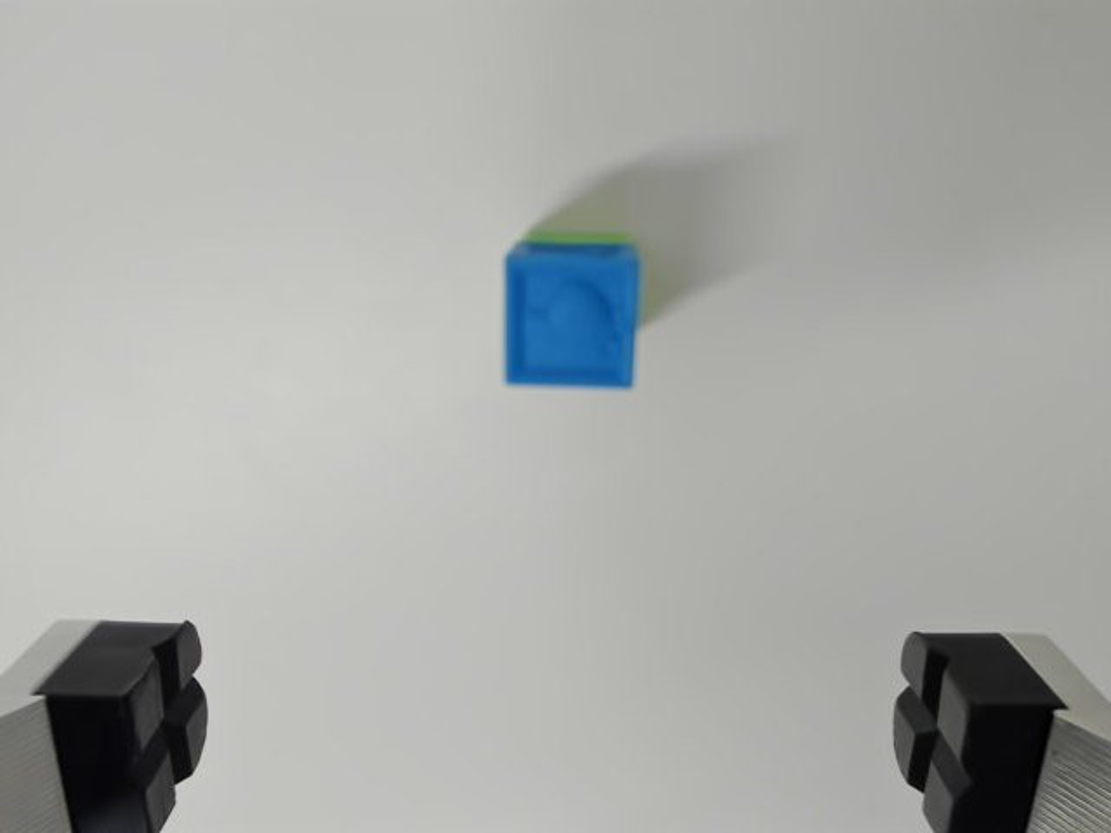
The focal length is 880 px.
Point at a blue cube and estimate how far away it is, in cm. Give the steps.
Position in the image: (573, 294)
Edge pixels: (508, 312), (636, 315)
Size in the image = √((636 − 508)² + (315 − 312)²) = 128 px
Real size ≈ 5.2 cm
Distance from the camera = focal length × real size / size in the image = 880 × 5.2 / 128 = 35.8 cm
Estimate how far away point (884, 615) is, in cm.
50.9
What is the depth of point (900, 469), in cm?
48.4
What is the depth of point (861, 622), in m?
0.51
